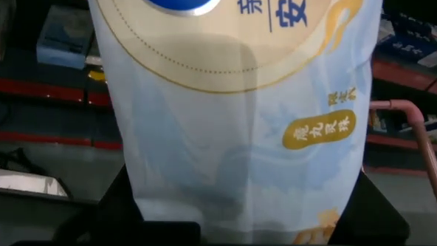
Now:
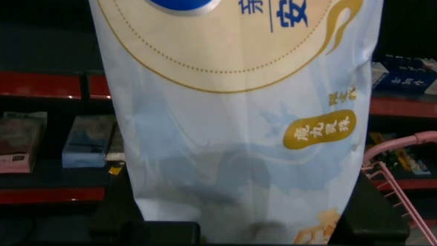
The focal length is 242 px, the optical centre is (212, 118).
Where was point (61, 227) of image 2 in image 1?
[37, 118]
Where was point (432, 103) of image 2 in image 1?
[416, 72]
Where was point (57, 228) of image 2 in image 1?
[33, 118]
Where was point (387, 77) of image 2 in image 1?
[391, 39]
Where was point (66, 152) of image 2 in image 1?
[40, 46]
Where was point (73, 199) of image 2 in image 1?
[49, 96]
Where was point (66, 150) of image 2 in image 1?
[40, 44]
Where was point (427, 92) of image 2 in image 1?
[419, 62]
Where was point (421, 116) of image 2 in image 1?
[404, 84]
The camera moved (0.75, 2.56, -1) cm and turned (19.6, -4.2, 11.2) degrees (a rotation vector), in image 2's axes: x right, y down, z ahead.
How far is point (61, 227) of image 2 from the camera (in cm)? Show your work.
In image 1: (37, 118)
Lens distortion: small
Corrected for the turn = (37, 118) rotated by (-19.6, 4.2, -11.2) degrees = (61, 236)
Disparity in y = 236 - 227 = 9 px, too small to triangulate
Depth by eye ≈ 96.9 cm
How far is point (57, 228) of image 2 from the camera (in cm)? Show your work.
In image 1: (33, 118)
Lens distortion: small
Corrected for the turn = (33, 118) rotated by (-19.6, 4.2, -11.2) degrees = (57, 237)
Disparity in y = 237 - 228 = 9 px, too small to triangulate
Depth by eye ≈ 96.4 cm
